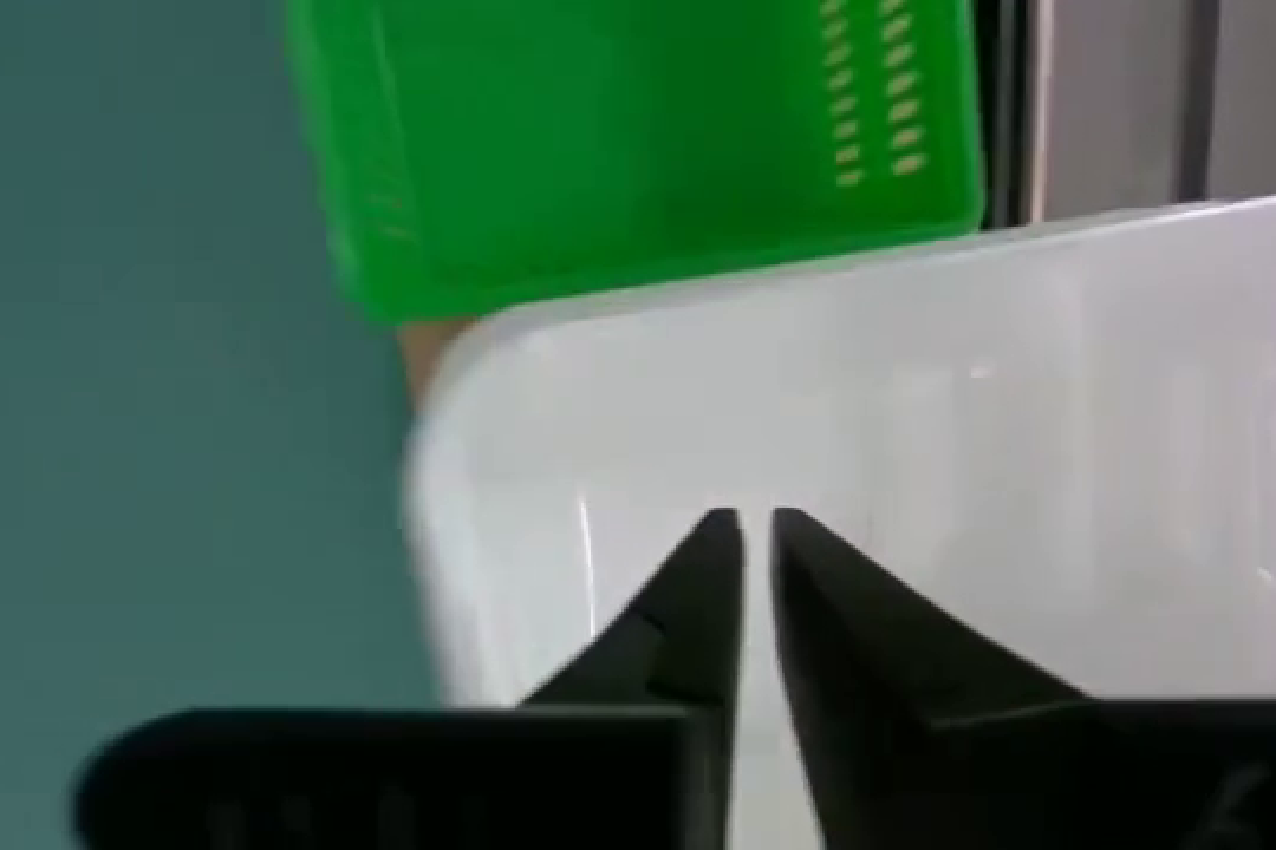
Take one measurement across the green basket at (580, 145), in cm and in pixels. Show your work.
Physical span ~ 16.8 cm
Edge pixels: (317, 160), (979, 160)
Span in pixels = 979 - 317 = 662 px
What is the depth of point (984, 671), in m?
0.065
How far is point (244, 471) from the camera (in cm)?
24.9
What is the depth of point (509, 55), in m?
0.224
